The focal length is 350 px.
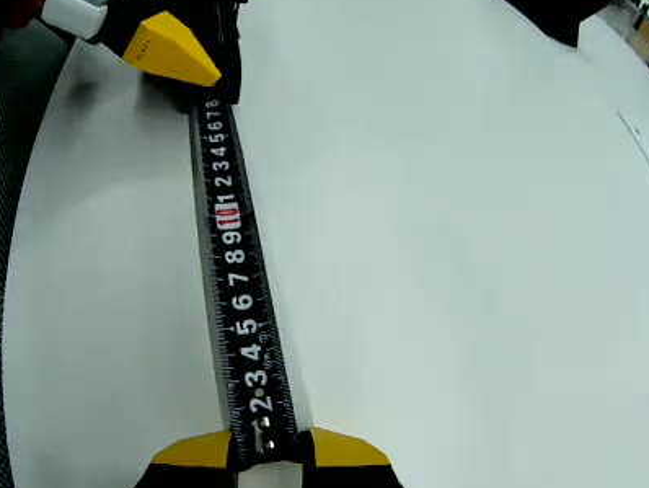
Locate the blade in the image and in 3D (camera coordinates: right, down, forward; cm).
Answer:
(240, 286), at (-3.2, 1.6, 12.8)

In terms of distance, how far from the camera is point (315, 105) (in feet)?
0.652

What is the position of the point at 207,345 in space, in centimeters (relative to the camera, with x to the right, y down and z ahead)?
(-4.8, 4.3, 13.5)

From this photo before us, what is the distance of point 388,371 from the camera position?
0.139 m

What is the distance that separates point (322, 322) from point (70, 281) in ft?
0.412

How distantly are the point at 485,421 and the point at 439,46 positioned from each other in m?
0.276

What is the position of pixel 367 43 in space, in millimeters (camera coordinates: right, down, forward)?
(39, -157, 237)

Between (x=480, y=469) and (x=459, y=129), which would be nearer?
(x=480, y=469)

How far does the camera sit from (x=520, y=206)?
0.614ft

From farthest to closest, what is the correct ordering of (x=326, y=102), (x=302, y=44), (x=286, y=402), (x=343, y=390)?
(x=302, y=44)
(x=326, y=102)
(x=343, y=390)
(x=286, y=402)

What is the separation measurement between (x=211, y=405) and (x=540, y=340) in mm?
165

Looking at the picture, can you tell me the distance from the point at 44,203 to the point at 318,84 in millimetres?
188

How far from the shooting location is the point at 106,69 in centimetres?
20.8

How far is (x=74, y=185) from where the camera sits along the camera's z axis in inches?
6.33

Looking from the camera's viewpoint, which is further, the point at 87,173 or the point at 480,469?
the point at 87,173

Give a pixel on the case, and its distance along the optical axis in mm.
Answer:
(220, 54), 158 mm

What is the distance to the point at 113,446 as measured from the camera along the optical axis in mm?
109

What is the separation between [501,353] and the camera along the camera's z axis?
14.8 cm

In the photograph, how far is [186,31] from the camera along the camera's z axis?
0.137m
